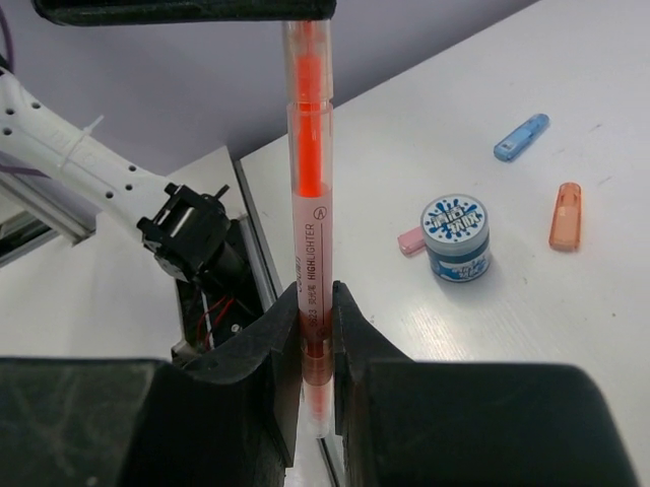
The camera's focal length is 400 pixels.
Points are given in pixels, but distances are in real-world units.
1. what is distance between the spot at pixel (293, 300) and the spot at pixel (372, 300)
Approximately 32.6 centimeters.
2. What's the range from the camera to the spot at pixel (293, 300)?
Approximately 12.0 centimeters.
3. Note to self: check how much farther the spot at pixel (69, 315) is from the camera than the spot at pixel (610, 185).
Approximately 16.6 centimeters.
4. ok so the spot at pixel (508, 257) and the spot at pixel (273, 289), which one is further away from the camera in this shot
The spot at pixel (273, 289).
5. From where the camera stands, is the spot at pixel (262, 446) or the spot at pixel (372, 300) closer?
The spot at pixel (262, 446).
6. Checking: how far is the spot at pixel (508, 257) from the spot at pixel (273, 289)?
Approximately 27.1 centimeters.
7. Quick check: how far is the spot at pixel (610, 185) from the spot at pixel (262, 446)?
Approximately 48.0 centimeters.
